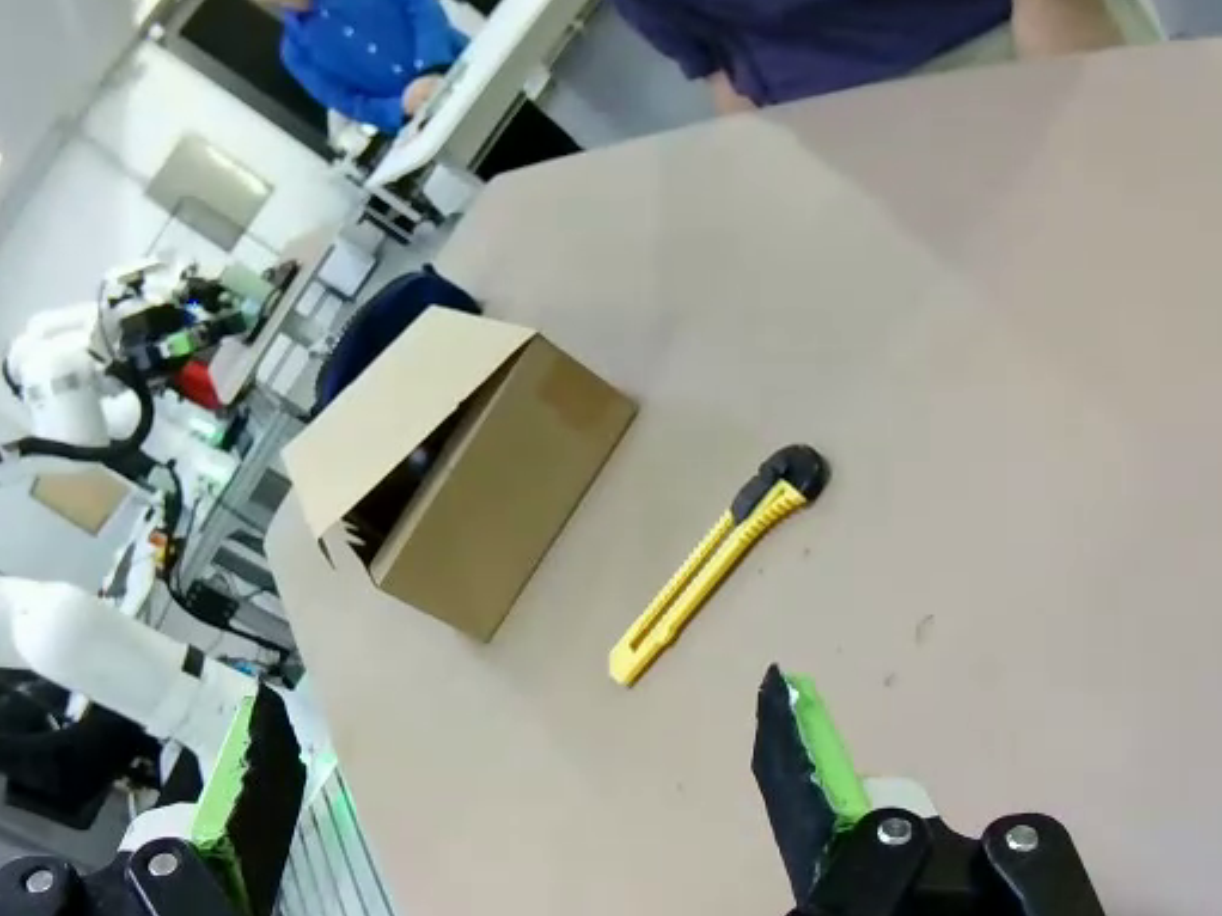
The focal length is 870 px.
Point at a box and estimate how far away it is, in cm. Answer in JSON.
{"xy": [517, 422], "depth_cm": 52.0}
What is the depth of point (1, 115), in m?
3.826
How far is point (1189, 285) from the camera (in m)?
0.256
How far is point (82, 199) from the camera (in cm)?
526.9
